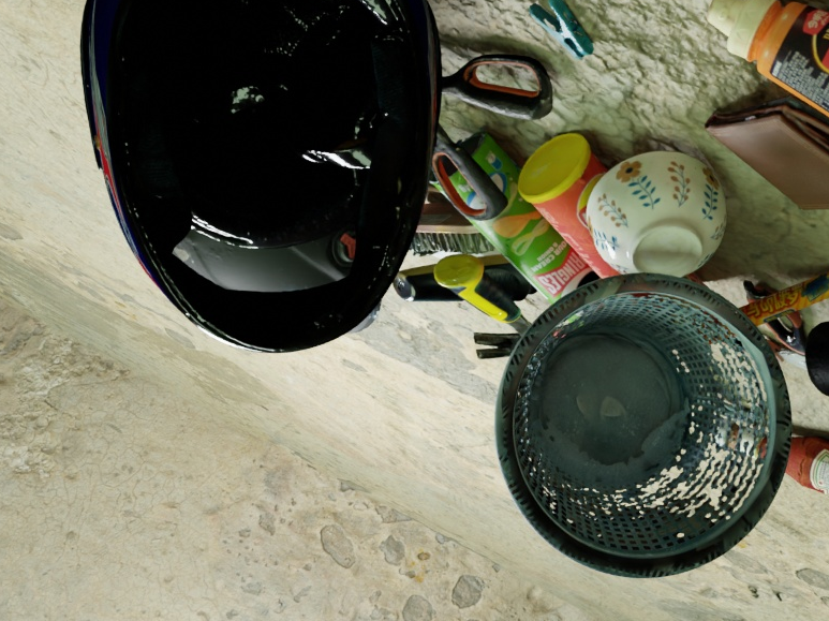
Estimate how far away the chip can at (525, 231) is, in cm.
92.1
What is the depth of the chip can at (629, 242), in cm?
87.1
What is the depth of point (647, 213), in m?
0.750
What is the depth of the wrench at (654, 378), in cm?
106.8
